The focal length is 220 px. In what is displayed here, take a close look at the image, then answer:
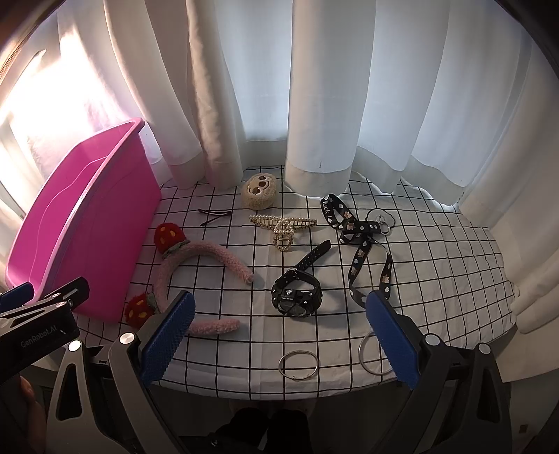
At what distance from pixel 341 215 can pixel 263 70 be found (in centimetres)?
29.1

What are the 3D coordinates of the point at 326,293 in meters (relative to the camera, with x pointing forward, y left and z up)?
(0.310, -0.071, -0.082)

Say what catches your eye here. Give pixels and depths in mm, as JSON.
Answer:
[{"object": "desk", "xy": [436, 279], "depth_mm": 307}]

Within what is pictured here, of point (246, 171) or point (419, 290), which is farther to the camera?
point (246, 171)

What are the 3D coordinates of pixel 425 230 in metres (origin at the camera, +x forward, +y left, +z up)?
(0.363, -0.296, 0.016)

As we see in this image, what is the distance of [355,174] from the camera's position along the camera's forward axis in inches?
17.53

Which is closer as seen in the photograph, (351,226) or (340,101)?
(340,101)

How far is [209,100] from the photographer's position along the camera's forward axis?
257 millimetres

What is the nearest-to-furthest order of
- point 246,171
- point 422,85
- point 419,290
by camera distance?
point 422,85, point 419,290, point 246,171

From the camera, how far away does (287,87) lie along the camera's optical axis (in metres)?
0.300

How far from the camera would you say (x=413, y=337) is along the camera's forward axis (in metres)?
0.067

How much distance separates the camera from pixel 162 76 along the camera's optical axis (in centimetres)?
23.2

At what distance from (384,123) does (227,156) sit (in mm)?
289

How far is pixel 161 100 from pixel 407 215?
19.86 inches

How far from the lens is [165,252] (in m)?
0.314

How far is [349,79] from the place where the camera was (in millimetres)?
214

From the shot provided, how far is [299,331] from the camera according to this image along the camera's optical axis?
0.282m

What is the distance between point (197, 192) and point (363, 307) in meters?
0.380
